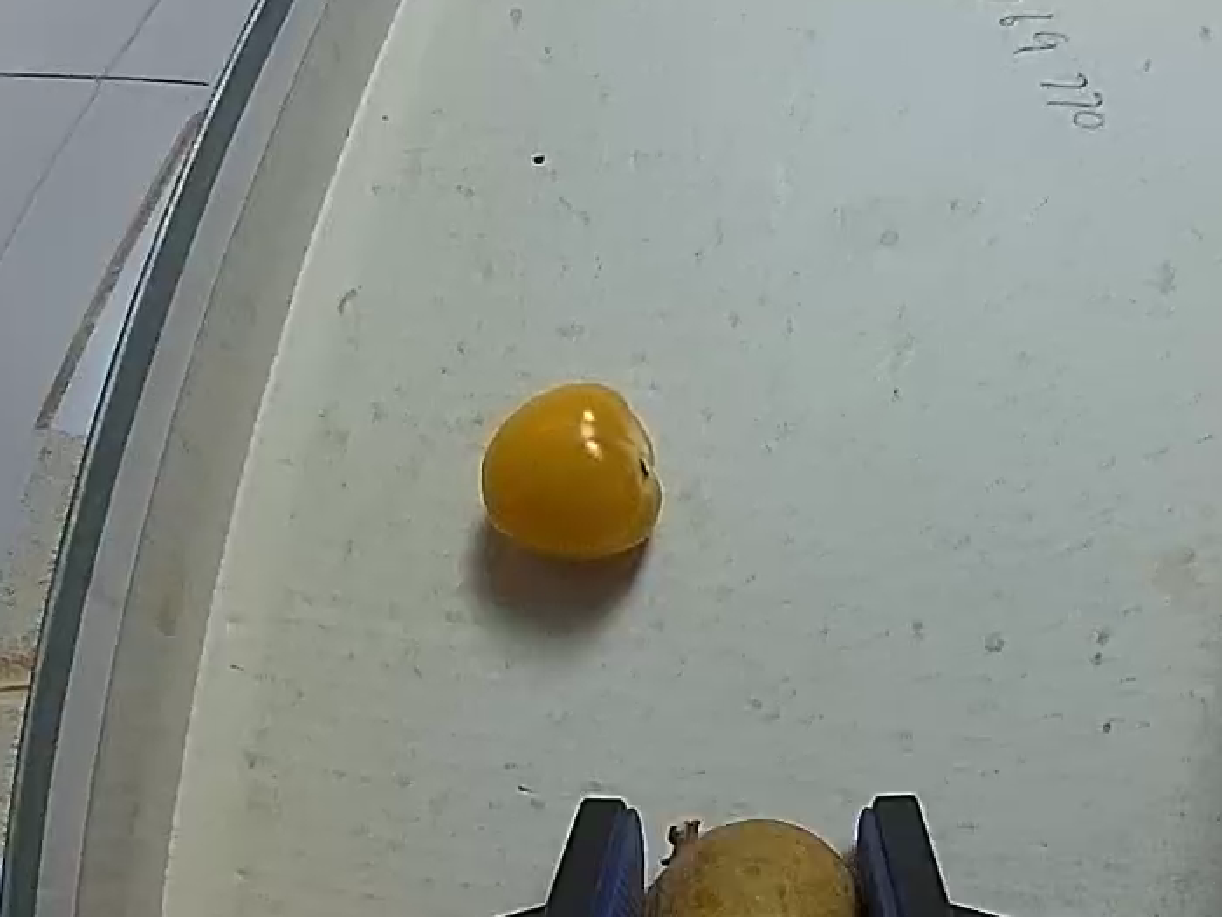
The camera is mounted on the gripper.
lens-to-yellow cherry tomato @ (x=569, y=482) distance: 12.6 centimeters.
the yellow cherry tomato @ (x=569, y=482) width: 2.1 centimeters.
